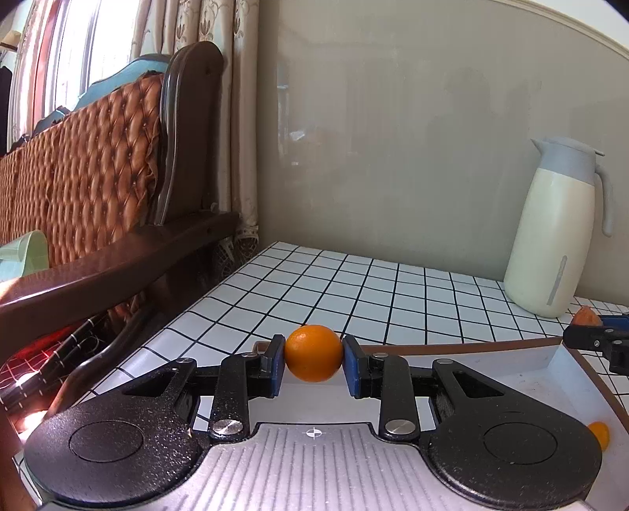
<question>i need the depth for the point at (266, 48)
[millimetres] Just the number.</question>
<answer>460</answer>
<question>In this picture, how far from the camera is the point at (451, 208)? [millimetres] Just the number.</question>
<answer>478</answer>
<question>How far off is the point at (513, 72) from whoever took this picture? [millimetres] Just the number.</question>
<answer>336</answer>
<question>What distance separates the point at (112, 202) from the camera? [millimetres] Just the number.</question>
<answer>430</answer>
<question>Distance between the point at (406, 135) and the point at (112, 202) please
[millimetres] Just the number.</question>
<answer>538</answer>
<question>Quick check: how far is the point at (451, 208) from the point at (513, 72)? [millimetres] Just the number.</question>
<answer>296</answer>
